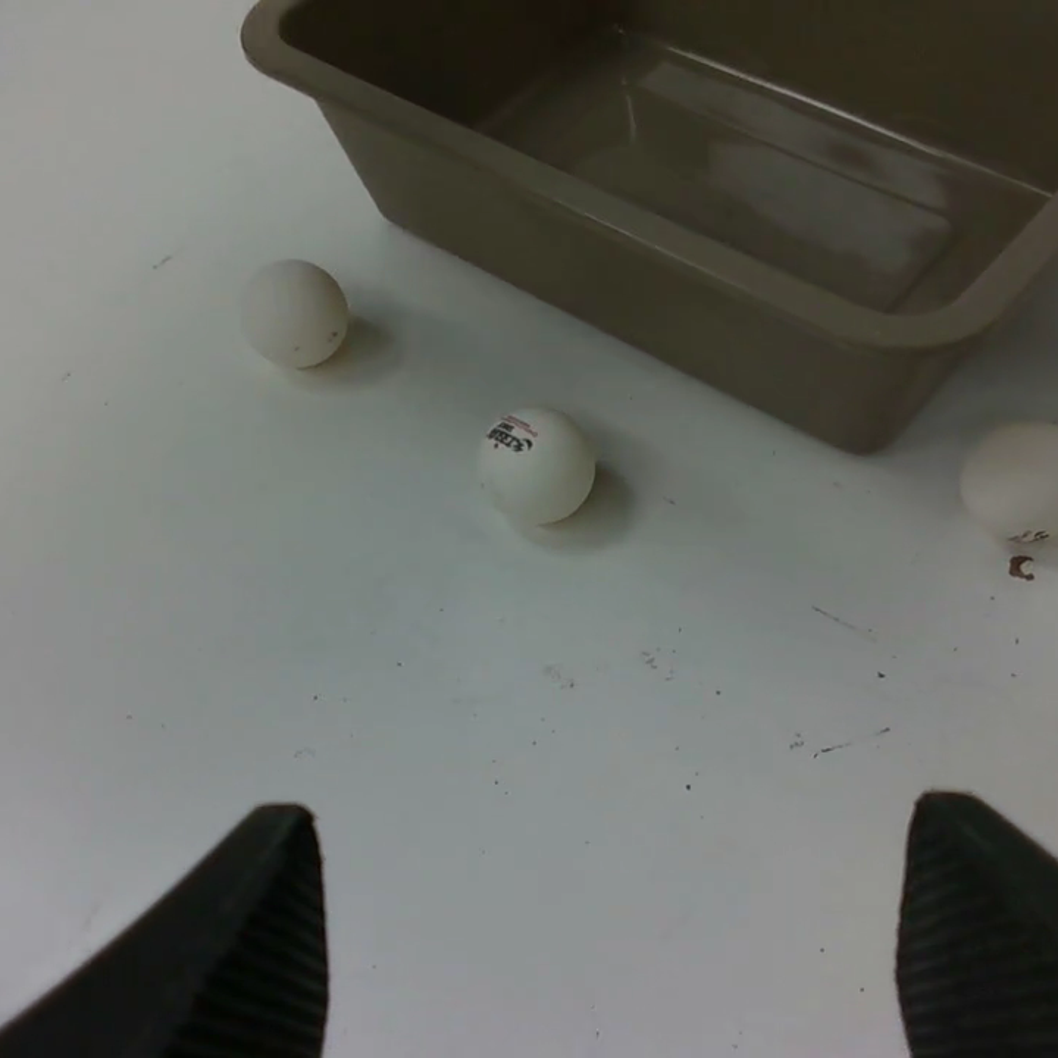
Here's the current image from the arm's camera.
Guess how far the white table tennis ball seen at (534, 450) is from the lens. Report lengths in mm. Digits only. 434
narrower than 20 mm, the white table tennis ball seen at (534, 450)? no
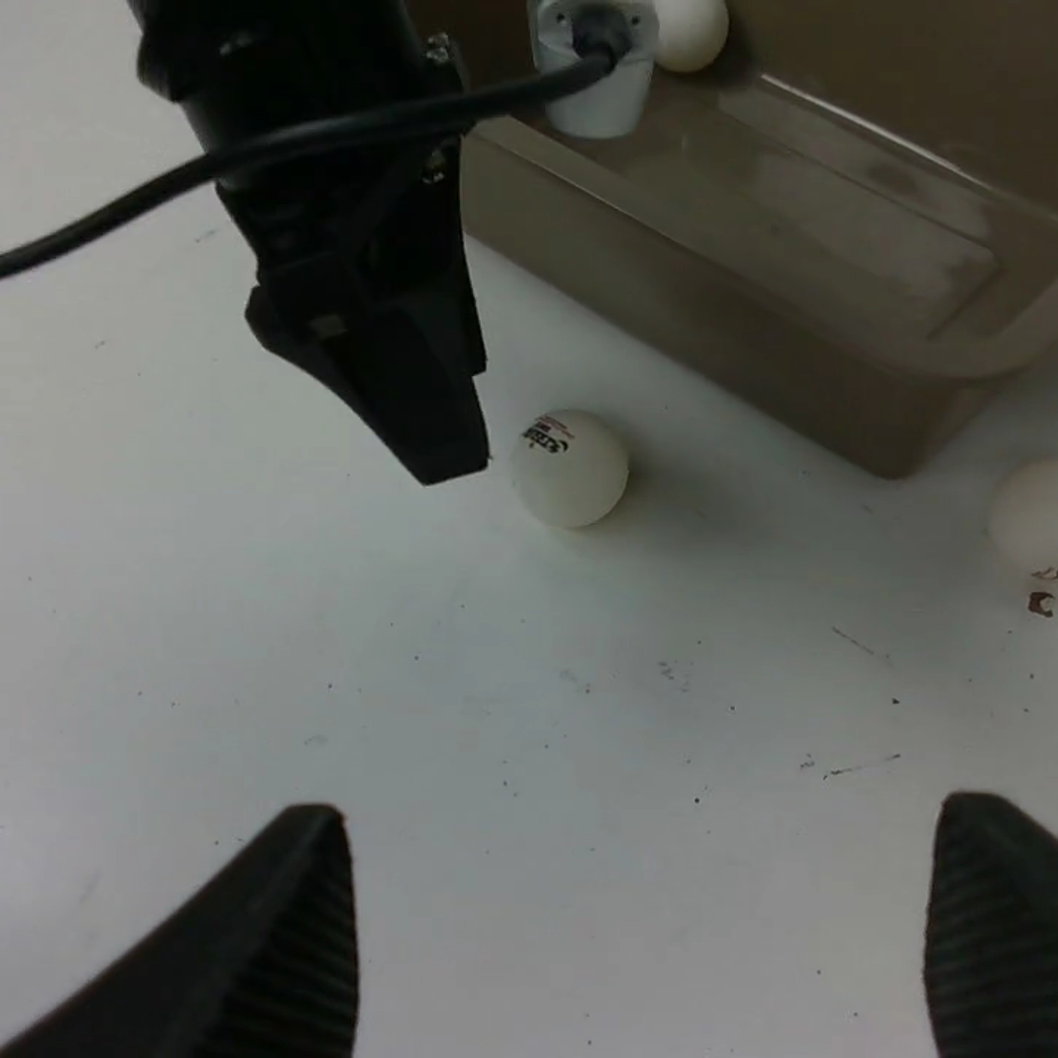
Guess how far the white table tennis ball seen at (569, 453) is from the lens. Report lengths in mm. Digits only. 434
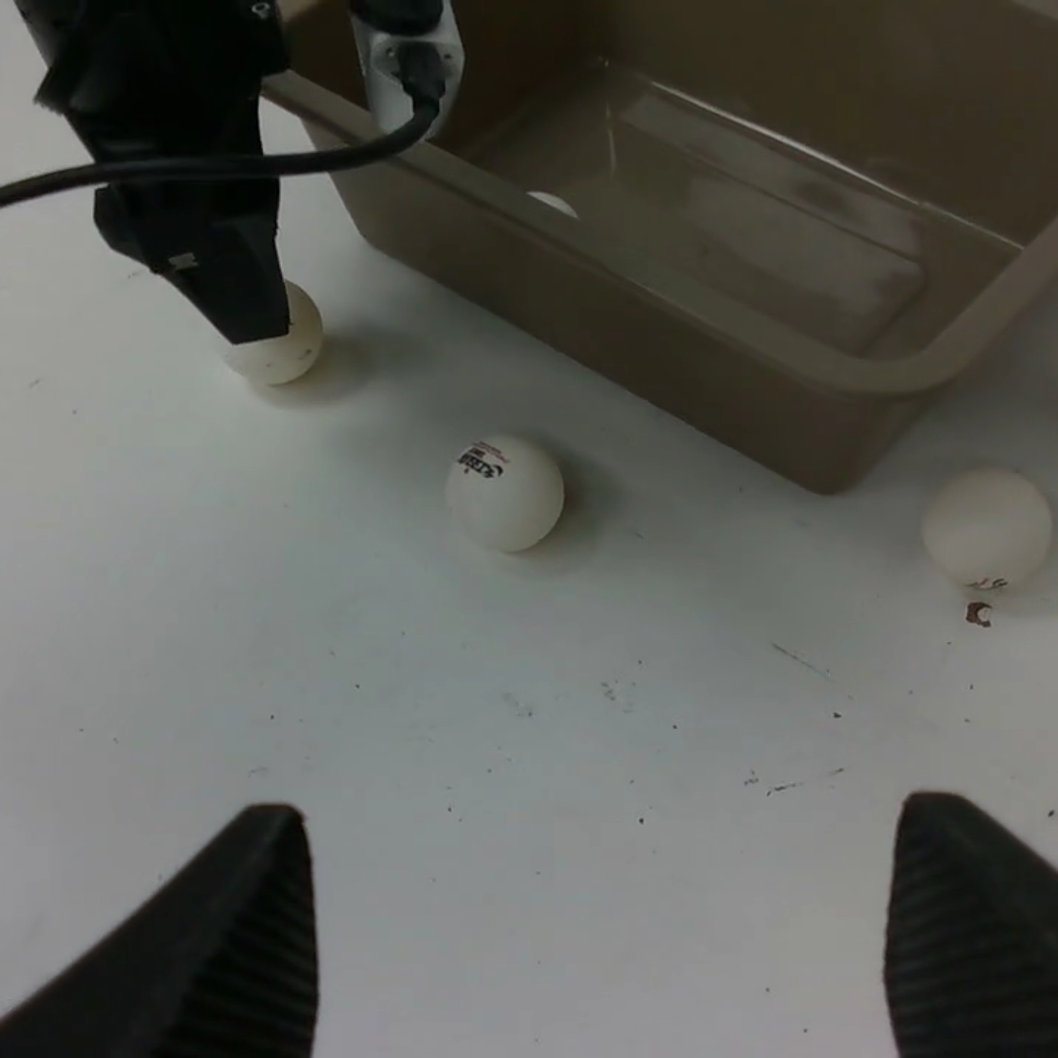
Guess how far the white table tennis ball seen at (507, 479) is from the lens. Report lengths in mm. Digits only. 435
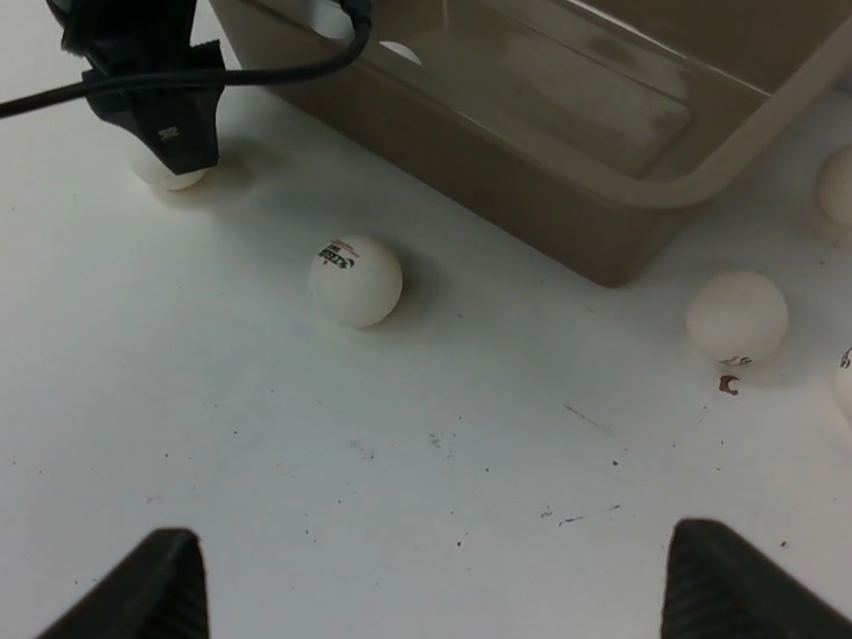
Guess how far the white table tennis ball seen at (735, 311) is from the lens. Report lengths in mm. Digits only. 428
